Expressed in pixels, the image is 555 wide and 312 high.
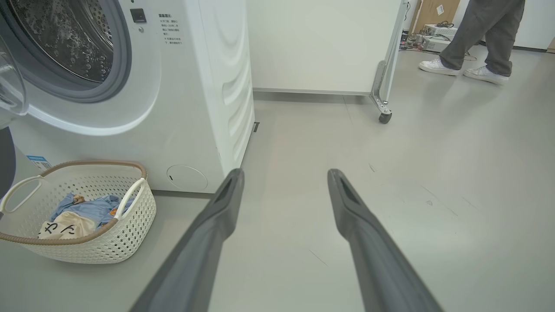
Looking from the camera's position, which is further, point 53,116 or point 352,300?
point 53,116

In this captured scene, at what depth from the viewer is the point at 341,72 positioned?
1.01 m

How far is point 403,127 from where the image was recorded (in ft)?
3.17

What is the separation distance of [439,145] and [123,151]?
1111 mm

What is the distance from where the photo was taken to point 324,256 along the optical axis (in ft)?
1.69

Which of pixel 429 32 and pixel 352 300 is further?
pixel 429 32

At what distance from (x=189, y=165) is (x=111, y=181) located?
24.5cm

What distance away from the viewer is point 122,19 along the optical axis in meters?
0.36

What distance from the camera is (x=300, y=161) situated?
31.04 inches

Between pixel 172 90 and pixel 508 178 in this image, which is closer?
pixel 172 90

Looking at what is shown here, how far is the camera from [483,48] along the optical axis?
2129mm

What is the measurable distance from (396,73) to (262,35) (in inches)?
44.44

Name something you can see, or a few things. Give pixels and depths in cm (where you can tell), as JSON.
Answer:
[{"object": "blue printed garment", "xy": [93, 205], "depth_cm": 53.3}, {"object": "person", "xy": [501, 41]}, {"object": "cream cloth", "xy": [65, 227], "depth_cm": 47.3}]

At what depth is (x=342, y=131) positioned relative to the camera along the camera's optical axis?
37.23 inches

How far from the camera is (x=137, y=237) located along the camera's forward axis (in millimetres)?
506

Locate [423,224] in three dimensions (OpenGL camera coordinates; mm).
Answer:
(409, -150, -580)

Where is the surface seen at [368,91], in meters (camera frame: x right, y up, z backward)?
(0.465, 0.403, -1.063)

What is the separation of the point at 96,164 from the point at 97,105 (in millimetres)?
171
